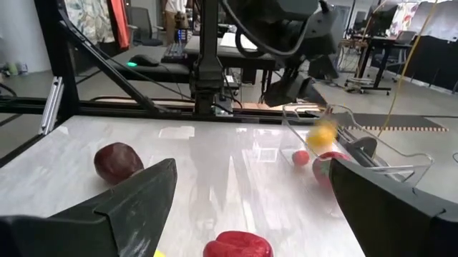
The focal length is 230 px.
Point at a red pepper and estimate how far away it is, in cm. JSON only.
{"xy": [236, 243], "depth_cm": 25.9}
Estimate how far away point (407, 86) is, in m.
4.808
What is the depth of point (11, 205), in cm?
35.2
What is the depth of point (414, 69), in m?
4.644
